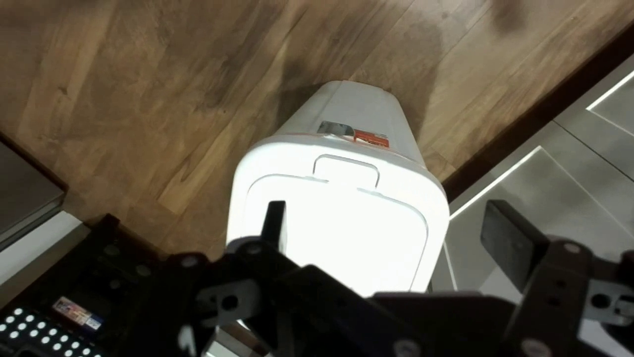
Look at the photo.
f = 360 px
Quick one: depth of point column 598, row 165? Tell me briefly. I'd say 654 mm.
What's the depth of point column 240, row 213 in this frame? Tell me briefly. Somewhere near 543 mm.
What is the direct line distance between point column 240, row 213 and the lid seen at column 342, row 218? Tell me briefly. Approximately 152 mm.
